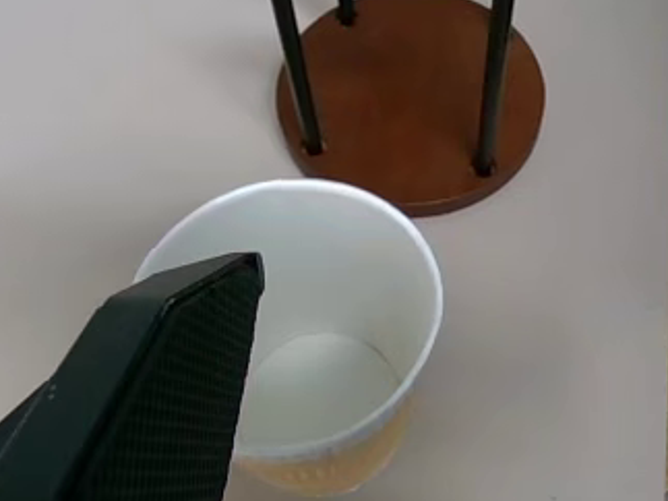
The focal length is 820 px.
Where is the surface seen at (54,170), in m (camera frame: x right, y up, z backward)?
(-0.105, 0.031, -0.325)

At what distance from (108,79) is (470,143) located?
15.0 centimetres

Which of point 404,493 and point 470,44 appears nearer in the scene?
point 404,493

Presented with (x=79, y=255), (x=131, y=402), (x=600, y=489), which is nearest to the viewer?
(x=131, y=402)

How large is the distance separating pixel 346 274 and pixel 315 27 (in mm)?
143

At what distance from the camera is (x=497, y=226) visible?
0.968ft

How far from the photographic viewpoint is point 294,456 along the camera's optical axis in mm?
183

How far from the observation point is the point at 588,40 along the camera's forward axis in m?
0.332

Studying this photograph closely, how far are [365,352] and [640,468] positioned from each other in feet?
0.314

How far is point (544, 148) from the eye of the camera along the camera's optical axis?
1.012 feet

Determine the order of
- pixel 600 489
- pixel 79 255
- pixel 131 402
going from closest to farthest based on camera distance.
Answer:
pixel 131 402
pixel 600 489
pixel 79 255

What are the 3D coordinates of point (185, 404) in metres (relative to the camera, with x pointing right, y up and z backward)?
(-0.014, -0.015, -0.082)

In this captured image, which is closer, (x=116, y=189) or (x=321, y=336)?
(x=321, y=336)

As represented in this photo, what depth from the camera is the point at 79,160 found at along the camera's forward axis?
12.83 inches

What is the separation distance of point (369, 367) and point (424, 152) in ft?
0.282

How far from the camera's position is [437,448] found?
263mm

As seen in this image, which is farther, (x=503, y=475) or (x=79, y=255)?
(x=79, y=255)

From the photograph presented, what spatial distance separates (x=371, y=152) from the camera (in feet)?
1.003

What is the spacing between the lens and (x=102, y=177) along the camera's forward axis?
1.054ft

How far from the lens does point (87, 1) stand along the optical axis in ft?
1.198

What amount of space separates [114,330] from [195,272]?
0.055ft

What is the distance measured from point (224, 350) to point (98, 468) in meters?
0.030

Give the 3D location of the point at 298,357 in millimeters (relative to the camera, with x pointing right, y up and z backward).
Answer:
(-11, -34, -270)
